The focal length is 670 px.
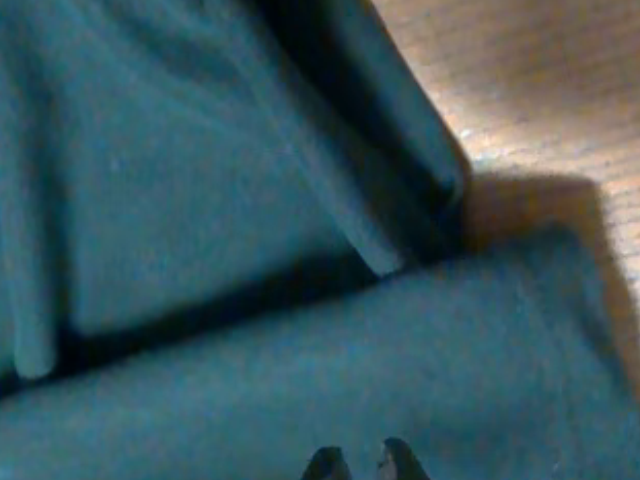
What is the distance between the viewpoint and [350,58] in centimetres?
15.6

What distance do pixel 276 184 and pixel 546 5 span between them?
7.6 cm

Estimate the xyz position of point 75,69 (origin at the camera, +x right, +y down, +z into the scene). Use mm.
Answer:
(-63, -44, 178)

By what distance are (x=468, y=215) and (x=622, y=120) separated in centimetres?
4.0

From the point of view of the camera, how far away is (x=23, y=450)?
0.686 feet

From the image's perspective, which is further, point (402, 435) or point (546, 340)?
point (402, 435)

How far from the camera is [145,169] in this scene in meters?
0.180

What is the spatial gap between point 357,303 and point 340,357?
14 millimetres

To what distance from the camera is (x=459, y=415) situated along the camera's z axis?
16.0 cm

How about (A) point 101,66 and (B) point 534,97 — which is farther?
(A) point 101,66

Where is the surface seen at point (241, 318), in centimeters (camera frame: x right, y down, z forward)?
(-2.1, 2.1, 18.1)

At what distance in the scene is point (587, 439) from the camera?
0.493 feet

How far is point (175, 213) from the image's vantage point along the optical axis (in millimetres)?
180

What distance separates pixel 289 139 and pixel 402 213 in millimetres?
32

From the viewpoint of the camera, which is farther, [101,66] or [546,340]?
[101,66]

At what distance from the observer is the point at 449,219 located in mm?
160

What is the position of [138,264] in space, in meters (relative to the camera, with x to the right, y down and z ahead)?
(-0.050, 0.007, 0.188)

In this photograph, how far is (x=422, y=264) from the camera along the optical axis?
15.5 cm

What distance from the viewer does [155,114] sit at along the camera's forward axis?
175mm

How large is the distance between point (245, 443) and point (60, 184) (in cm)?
8.8
